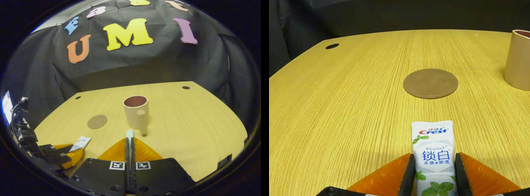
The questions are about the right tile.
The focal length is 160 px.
Input: Find the real distance, not the image one, between the counter at (318, 109) and pixel (331, 9). Use metres. A rough figure will do. Leave out the unit.
Output: 0.52
Input: How far does the camera sit from pixel (331, 9)? Use metres. A rough figure will do. Leave out the unit.
Output: 0.51
Input: Please verify whether the lens is less than 0.5 metres from the counter at (318, 109). Yes or no?
Output: yes
Input: How much distance separates the camera from pixel (391, 119)? Use metres. A rough figure will do. Leave out the unit.
Output: 0.20
Input: What's the depth to pixel (312, 31)? Use metres. A rough figure will do. Leave out the unit.
Output: 0.58
Input: If you measured straight from pixel (351, 151) to pixel (391, 119) with a ruler, what would you get? Use metres. A rough figure will do. Leave out the unit.
Output: 0.07
Input: So how far away from us is pixel (351, 151) in this picture? Use metres. A rough figure will do. Leave out the unit.
Output: 0.17
